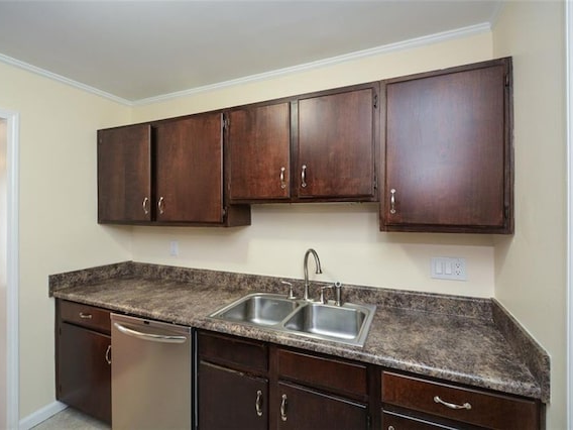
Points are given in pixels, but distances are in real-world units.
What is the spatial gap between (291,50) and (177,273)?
1936mm

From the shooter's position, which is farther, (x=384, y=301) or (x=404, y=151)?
(x=384, y=301)

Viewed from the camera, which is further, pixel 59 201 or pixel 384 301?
pixel 59 201

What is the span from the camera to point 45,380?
6.67 feet

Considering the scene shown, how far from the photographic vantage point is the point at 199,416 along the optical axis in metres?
1.58

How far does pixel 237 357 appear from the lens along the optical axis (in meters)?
1.48

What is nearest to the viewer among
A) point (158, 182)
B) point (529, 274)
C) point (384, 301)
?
point (529, 274)

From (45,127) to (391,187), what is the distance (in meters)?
2.43

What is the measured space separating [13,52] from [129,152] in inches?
34.0

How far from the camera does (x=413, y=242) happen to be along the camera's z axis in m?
1.74

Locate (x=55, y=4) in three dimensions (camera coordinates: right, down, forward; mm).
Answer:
(-1123, -1024, 1359)

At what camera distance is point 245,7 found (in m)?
1.42

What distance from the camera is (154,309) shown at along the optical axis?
1.70 meters

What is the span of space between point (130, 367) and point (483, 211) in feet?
6.98

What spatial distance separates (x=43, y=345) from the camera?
2.03 m

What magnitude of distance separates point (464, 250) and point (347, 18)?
1.42 metres

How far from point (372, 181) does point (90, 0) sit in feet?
5.36

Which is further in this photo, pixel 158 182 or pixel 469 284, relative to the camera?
pixel 158 182

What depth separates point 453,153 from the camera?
4.44 ft

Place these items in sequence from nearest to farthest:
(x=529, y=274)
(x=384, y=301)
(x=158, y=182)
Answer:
(x=529, y=274)
(x=384, y=301)
(x=158, y=182)

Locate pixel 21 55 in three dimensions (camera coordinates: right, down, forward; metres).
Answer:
(-1.72, -1.04, 1.80)

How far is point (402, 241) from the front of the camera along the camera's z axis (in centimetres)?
176

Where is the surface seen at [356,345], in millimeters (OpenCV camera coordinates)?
(306, 573, 1259)
